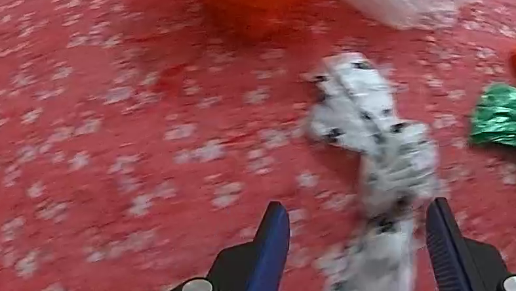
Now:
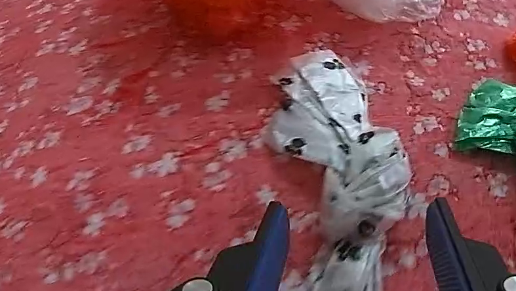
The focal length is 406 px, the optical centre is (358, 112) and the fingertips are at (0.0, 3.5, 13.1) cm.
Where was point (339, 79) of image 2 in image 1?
[369, 78]
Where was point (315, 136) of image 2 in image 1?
[350, 127]
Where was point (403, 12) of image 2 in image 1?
[422, 21]
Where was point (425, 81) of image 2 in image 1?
[441, 83]
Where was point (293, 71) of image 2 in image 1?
[326, 70]
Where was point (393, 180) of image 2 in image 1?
[424, 164]
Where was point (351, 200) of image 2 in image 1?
[389, 181]
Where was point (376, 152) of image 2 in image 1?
[408, 139]
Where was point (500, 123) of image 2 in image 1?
[510, 120]
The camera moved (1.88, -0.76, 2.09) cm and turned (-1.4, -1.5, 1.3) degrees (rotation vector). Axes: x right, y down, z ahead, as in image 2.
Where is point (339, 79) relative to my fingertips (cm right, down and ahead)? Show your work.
In image 1: (369, 78)
Lens distortion: small
With the camera's turn undone = (369, 78) rotated by (1.4, 1.5, -1.3) degrees = (379, 68)
Shift in x = 379 − 339 = 40 px
Pixels from centre = 379 − 358 = 21 px
Depth = (focal length × move right − pixels from centre × move ahead) ÷ shift = (406 × 1.88 − 21 × 2.09) ÷ 40 = (763.28 − 43.89) ÷ 40 = 719.39 ÷ 40 = 18.0 cm
Right of the camera = (x − centre x) × depth ÷ focal length = (339 − 358) × 18.0 ÷ 406 = -0.8 cm
Down from the camera = (y − centre y) × depth ÷ focal length = (79 − 112) × 18.0 ÷ 406 = -1.5 cm
Offset = (right, down, depth) − fingertips = (-0.8, -1.5, 18.0) − (0.0, 3.5, 13.1) = (-0.8, -5.0, 4.9) cm
Between the fingers? no
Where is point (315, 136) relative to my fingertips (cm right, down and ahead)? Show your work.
In image 1: (350, 127)
Lens distortion: small
With the camera's turn undone = (350, 127) rotated by (1.4, 1.5, -1.3) degrees = (361, 117)
Shift in x = 361 − 315 = 46 px
Pixels from centre = 361 − 358 = 3 px
Depth = (focal length × move right − pixels from centre × move ahead) ÷ shift = (406 × 1.88 − 3 × 2.09) ÷ 46 = (763.28 − 6.27) ÷ 46 = 757.01 ÷ 46 = 16.5 cm
Right of the camera = (x − centre x) × depth ÷ focal length = (315 − 358) × 16.5 ÷ 406 = -1.7 cm
Down from the camera = (y − centre y) × depth ÷ focal length = (136 − 112) × 16.5 ÷ 406 = 1.0 cm
Offset = (right, down, depth) − fingertips = (-1.7, 1.0, 16.5) − (0.0, 3.5, 13.1) = (-1.7, -2.5, 3.4) cm
Between the fingers? no
